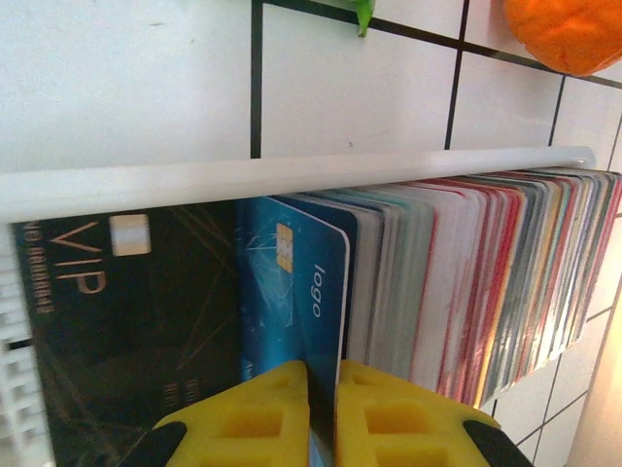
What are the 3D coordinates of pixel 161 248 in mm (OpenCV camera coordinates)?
(-41, 3, 104)

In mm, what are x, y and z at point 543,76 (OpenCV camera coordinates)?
(129, -89, 211)

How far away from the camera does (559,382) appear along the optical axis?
1.170ft

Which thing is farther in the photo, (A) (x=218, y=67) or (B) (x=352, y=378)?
(A) (x=218, y=67)

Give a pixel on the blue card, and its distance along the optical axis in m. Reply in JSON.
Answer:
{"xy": [296, 282], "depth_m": 0.086}

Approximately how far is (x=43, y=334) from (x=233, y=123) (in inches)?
3.08

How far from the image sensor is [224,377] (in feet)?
0.409

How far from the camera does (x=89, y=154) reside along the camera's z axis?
0.101 metres

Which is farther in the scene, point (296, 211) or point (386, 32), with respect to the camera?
point (386, 32)

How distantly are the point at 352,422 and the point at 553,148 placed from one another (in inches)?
7.83

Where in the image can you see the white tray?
(292, 175)

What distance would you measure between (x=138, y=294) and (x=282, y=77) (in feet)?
0.265

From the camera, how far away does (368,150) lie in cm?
15.4

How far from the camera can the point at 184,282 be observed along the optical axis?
0.361 feet

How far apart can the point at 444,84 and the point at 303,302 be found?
13.2 centimetres

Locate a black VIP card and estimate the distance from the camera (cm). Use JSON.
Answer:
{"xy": [126, 321], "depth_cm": 10.4}

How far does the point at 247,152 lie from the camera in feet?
0.412

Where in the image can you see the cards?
(466, 282)

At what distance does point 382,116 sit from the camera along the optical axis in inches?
6.05

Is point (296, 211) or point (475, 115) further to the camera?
point (475, 115)

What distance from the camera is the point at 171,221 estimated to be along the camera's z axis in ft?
0.341
